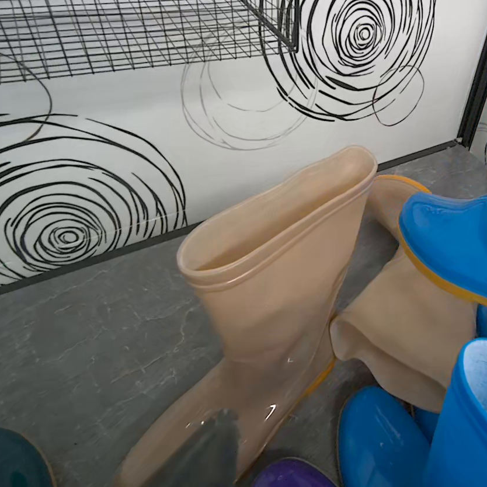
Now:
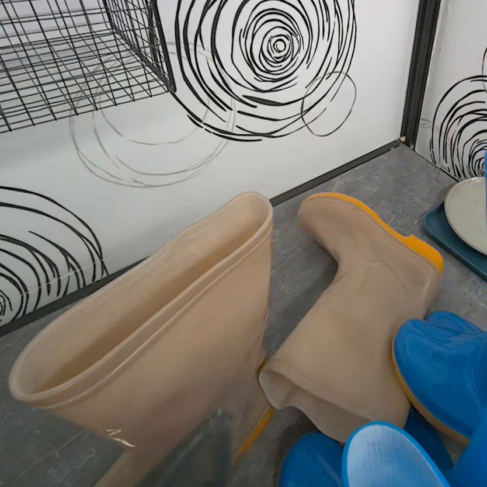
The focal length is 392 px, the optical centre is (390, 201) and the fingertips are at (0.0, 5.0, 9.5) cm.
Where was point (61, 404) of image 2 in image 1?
[211, 286]
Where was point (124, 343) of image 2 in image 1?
[258, 250]
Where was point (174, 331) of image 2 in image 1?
[289, 254]
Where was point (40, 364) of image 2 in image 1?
[199, 251]
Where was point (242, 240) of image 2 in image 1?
[344, 188]
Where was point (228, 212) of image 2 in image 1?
[337, 161]
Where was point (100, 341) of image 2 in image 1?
[239, 245]
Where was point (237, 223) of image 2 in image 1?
[343, 172]
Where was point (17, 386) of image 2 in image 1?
[183, 264]
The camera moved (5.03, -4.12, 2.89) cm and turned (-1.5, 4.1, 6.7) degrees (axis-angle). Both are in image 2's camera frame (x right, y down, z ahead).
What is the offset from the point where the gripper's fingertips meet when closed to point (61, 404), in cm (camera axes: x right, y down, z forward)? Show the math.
Match in image 1: (211, 286)
Lens distortion: small
Without the rotation = (211, 286) rotated by (1.5, -4.1, -6.7) degrees = (188, 301)
Shift in x = 188 − 61 = 127 px
Pixels from centre = 188 − 390 = -202 px
Depth = (focal length × move right − pixels from centre × move ahead) ÷ shift = (392 × 5.03 − (-202) × 2.89) ÷ 127 = (1971.76 − (-583.78)) ÷ 127 = 2555.54 ÷ 127 = 20.1 cm
Right of the camera ≈ -17.0 cm
Down from the camera ≈ 9.7 cm
From the fingertips = (right, down, depth) − fingertips = (-17.0, 9.7, 20.1) − (0.0, 5.0, 9.5) = (-17.0, 4.7, 10.6) cm
Between the fingers? no
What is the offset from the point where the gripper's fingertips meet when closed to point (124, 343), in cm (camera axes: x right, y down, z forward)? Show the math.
Match in image 1: (258, 250)
Lens distortion: small
Without the rotation = (258, 250) rotated by (1.5, -4.1, -6.7) degrees = (233, 258)
Shift in x = 233 − 124 = 109 px
Pixels from centre = 233 − 390 = -157 px
Depth = (focal length × move right − pixels from centre × move ahead) ÷ shift = (392 × 5.03 − (-157) × 2.89) ÷ 109 = (1971.76 − (-453.73)) ÷ 109 = 2425.49 ÷ 109 = 22.3 cm
Right of the camera ≈ -15.2 cm
Down from the camera ≈ 7.5 cm
From the fingertips = (right, down, depth) − fingertips = (-15.2, 7.5, 22.3) − (0.0, 5.0, 9.5) = (-15.2, 2.5, 12.8) cm
Between the fingers? no
